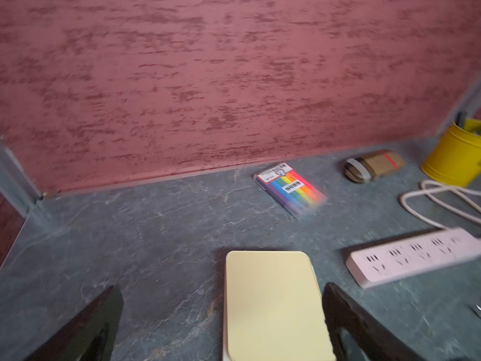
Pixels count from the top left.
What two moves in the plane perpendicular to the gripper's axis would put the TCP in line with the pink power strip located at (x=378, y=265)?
The sideways and vertical offset from the gripper's axis to the pink power strip located at (x=378, y=265) is 23.8cm right and 15.8cm down.
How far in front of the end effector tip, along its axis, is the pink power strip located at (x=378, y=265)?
The pink power strip located at (x=378, y=265) is 15.5cm ahead.
